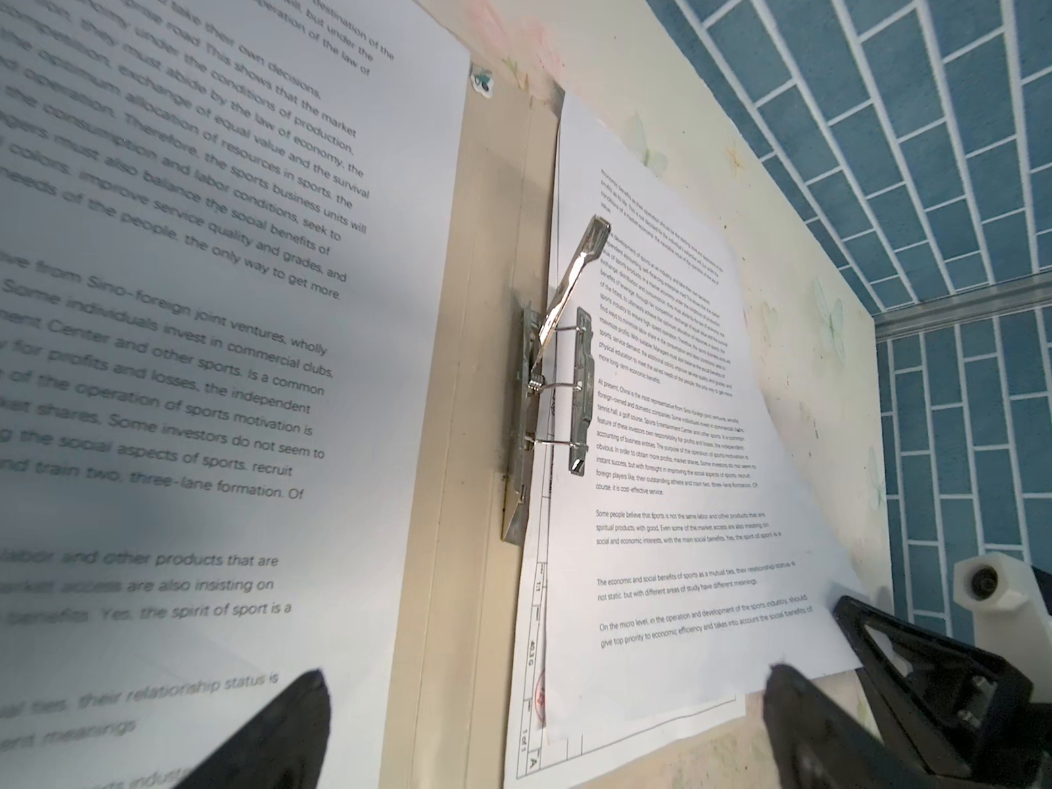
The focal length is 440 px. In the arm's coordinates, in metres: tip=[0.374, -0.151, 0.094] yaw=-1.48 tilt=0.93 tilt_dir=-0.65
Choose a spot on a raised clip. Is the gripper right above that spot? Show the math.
Raised clip: at (562, 382)
Spot straight below the gripper: (382, 614)
Error right in the image ≈ 0.065 m
Error up in the image ≈ 0.084 m
Image right, in the arm's axes = (cos(yaw), sin(yaw)) = (cos(-1.48), sin(-1.48)) = (0.091, -0.996)
Image up, in the arm's axes = (-sin(yaw), cos(yaw)) = (0.996, 0.091)
Move = error right × image right + error up × image up = 0.065 × (0.091, -0.996) + 0.084 × (0.996, 0.091) = (0.090, -0.057) m
Goal = tip + move = (0.374, -0.151) + (0.090, -0.057) = (0.464, -0.208) m
Distance to move = √(0.090² + (-0.057)²) = 0.107 m
Lined up (within 0.02 m)? 0.107 ≥ 0.02, so no
